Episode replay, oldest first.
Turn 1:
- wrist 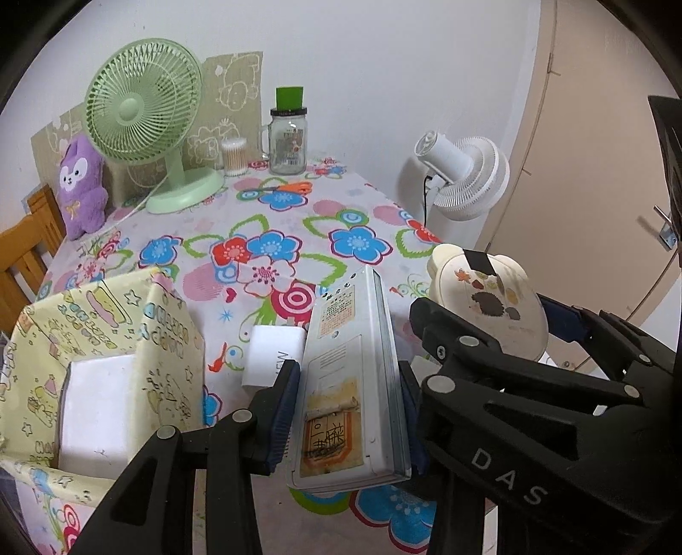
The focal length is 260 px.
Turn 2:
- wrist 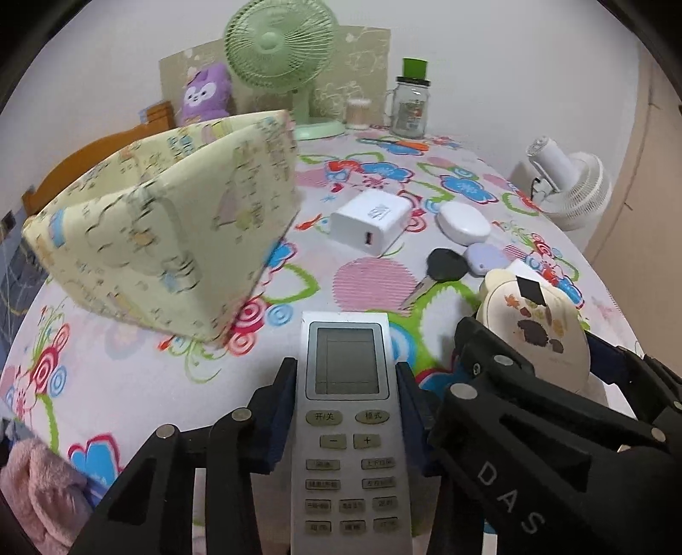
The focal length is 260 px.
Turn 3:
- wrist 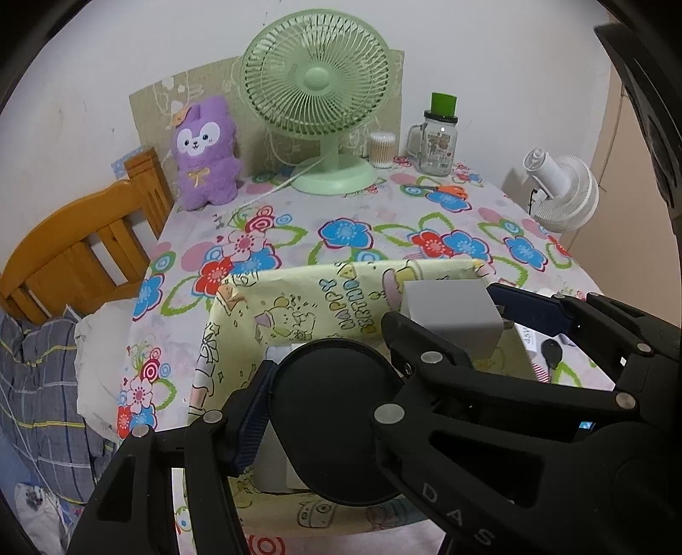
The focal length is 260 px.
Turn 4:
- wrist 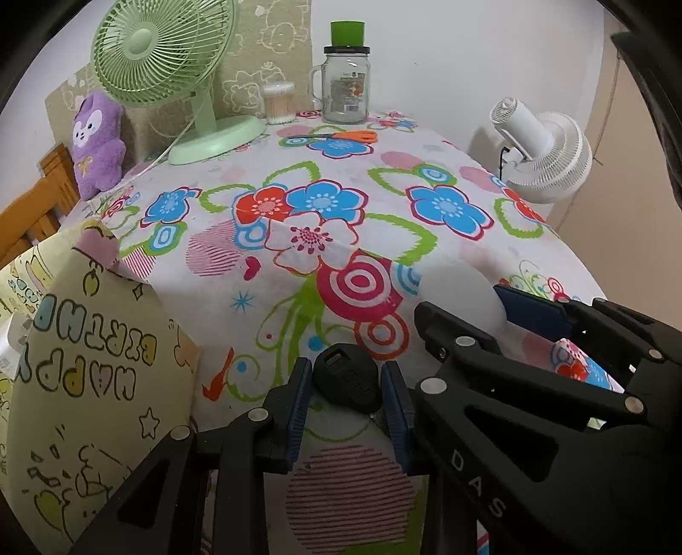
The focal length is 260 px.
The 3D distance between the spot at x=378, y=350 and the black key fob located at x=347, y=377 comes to 1 inch.
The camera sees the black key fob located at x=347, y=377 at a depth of 5 inches.
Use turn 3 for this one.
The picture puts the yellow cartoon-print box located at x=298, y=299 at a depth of 7 inches.
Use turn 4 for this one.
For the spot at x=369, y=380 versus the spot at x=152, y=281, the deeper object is the spot at x=152, y=281.
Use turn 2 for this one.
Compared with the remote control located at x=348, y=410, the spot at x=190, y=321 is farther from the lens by 1 inch.
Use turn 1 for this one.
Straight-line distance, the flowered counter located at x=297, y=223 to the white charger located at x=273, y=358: 9 inches.
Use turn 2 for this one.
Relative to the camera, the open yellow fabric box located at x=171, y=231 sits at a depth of 3 inches.
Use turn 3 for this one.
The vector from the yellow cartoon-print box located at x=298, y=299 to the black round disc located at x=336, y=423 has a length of 4 inches.
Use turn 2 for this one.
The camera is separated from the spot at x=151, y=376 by 5 inches.
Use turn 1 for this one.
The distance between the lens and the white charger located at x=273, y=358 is 8 inches.
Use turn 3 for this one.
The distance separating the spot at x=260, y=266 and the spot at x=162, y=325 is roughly 6 inches.
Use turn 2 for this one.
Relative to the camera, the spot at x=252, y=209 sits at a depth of 6 inches.
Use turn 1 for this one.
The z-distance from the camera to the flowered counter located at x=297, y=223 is 14 inches.
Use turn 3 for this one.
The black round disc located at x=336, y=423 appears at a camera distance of 4 inches.
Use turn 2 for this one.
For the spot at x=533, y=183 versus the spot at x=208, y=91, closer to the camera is the spot at x=208, y=91.
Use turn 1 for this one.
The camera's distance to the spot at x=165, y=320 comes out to 6 inches.
